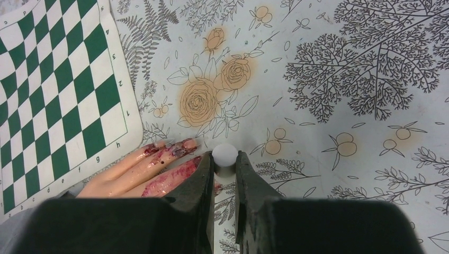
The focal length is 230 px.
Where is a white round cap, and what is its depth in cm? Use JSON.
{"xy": [225, 153], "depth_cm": 13.6}
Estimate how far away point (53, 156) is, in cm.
30.2
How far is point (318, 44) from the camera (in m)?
0.16
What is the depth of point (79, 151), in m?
0.28
